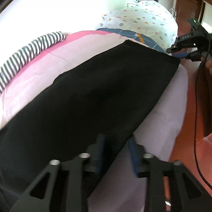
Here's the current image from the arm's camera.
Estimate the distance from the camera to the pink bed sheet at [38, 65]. 0.279m
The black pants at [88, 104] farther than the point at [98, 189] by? 0.057m
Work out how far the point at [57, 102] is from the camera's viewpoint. 0.154m
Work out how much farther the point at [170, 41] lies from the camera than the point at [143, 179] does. 0.435m
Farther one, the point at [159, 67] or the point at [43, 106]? The point at [159, 67]
